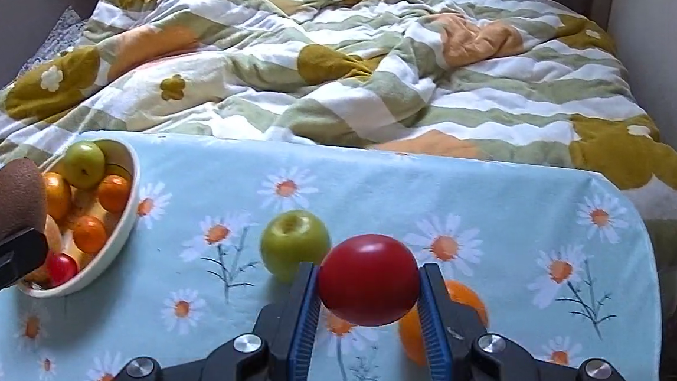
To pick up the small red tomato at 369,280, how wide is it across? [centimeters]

3.1 centimetres

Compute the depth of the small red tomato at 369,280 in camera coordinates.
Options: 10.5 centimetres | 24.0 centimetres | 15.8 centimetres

10.5 centimetres

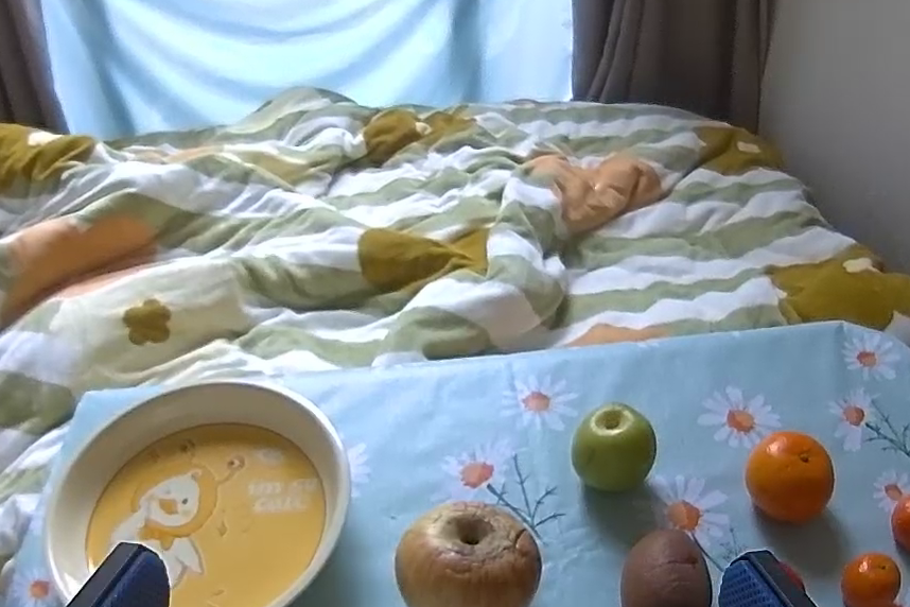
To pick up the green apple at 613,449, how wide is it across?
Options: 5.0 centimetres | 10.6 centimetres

5.0 centimetres

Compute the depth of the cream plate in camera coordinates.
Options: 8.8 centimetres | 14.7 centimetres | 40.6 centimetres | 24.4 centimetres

40.6 centimetres

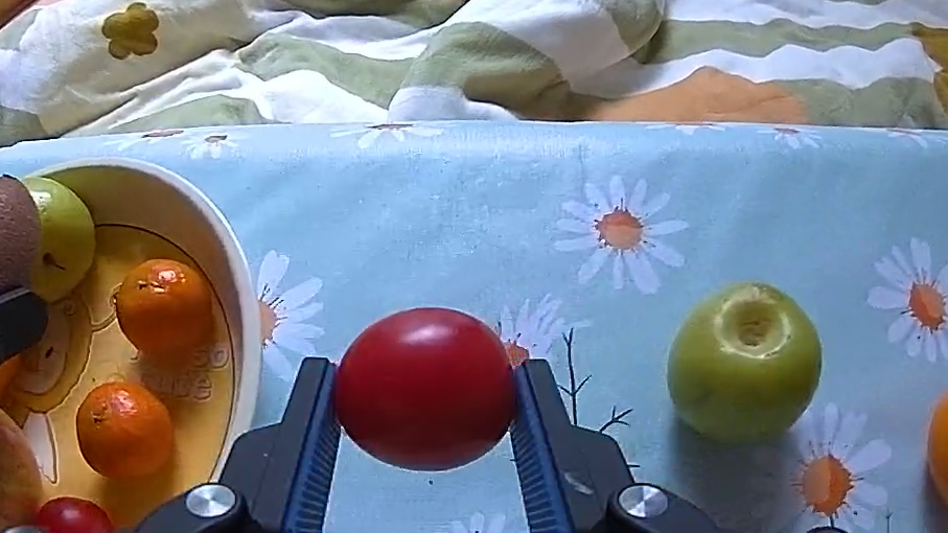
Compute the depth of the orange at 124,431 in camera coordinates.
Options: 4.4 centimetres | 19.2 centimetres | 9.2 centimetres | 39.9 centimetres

19.2 centimetres

